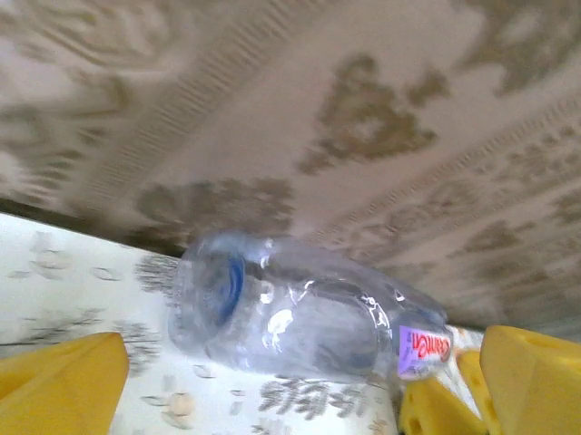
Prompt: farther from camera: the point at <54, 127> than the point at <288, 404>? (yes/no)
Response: No.

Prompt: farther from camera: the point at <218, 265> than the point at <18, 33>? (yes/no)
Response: Yes.

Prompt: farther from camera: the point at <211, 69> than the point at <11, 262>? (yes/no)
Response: No.

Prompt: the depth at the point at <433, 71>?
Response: 0.091m.

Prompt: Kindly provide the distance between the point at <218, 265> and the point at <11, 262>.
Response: 0.068m.

